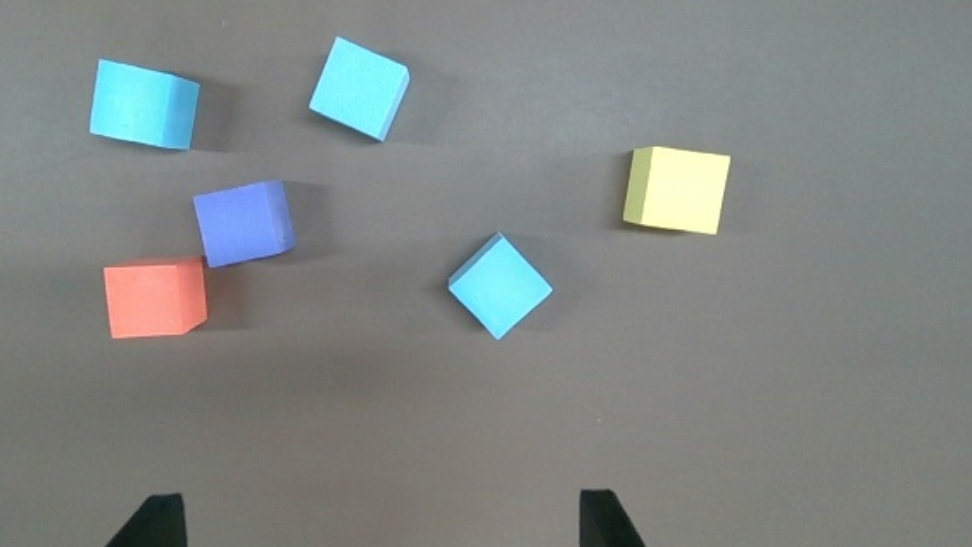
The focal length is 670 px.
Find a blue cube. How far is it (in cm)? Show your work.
Position in the image: (244, 221)
Opposite edges: (237, 186), (252, 259)
Apparent span = √((252 − 237)² + (259 − 186)²) = 75 px
Physical span ≈ 6.0 cm
Distance from the camera = focal length × physical span / apparent span = 670 × 6.0 / 75 = 53.6 cm
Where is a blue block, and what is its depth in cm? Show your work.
Position in the image: (359, 88)
Opposite edges: (324, 72), (398, 106)
Apparent span = √((398 − 324)² + (106 − 72)²) = 81 px
Physical span ≈ 6.3 cm
Distance from the camera = focal length × physical span / apparent span = 670 × 6.3 / 81 = 52.1 cm
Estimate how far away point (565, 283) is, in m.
0.590
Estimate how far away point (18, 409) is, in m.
0.628
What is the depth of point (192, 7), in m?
0.572
